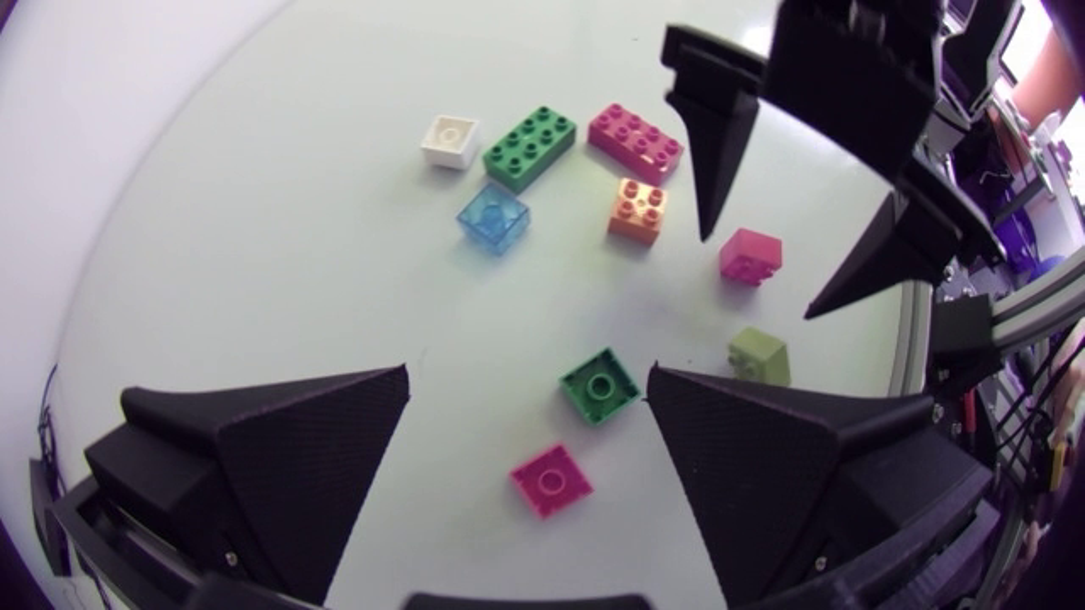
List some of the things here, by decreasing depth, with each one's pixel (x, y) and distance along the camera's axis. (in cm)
- white toy brick: [453, 143], 25.0 cm
- green toy brick: [533, 144], 24.2 cm
- pink toy brick: [638, 144], 23.8 cm
- translucent blue toy brick: [495, 219], 22.4 cm
- orange toy brick: [638, 212], 22.3 cm
- pink toy brick: [750, 256], 19.6 cm
- green toy brick: [600, 387], 19.1 cm
- pink toy brick: [550, 482], 17.3 cm
- green toy brick: [755, 354], 17.0 cm

